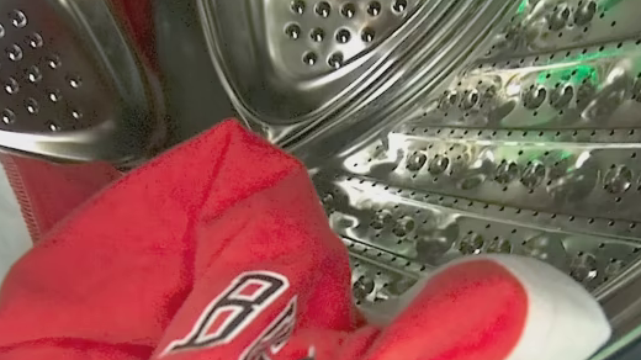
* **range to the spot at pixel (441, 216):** 32.0 cm
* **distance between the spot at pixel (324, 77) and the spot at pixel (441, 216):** 12.8 cm
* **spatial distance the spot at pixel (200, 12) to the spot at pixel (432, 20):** 13.5 cm
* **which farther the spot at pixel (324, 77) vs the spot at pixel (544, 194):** the spot at pixel (324, 77)
